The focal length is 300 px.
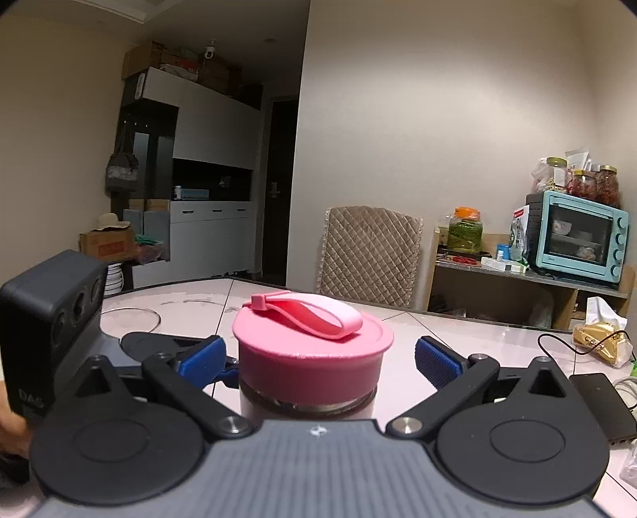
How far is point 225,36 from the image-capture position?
5.736 feet

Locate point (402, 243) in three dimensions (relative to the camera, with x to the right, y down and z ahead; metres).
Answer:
(0.340, -0.106, 1.190)

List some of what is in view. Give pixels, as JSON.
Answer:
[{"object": "crumpled gold wrapper", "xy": [598, 336]}]

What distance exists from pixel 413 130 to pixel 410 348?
112.4 centimetres

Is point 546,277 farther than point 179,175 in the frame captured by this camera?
No

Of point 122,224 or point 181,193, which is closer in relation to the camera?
point 122,224

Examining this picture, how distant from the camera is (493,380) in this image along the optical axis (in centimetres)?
7.7

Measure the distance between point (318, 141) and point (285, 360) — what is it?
143.9 centimetres

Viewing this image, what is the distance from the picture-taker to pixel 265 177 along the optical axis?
3.152 metres

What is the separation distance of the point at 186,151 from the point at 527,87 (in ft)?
7.967

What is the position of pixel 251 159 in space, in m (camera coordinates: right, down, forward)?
(-0.741, -1.172, 2.977)

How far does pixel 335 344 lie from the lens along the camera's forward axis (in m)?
0.137

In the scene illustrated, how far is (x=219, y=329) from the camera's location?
45.6 cm

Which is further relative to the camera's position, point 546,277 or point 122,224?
point 122,224

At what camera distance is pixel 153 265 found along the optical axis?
6.663ft

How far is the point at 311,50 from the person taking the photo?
4.275ft

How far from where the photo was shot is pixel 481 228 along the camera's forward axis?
1.065 metres

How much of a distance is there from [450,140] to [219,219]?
7.128ft
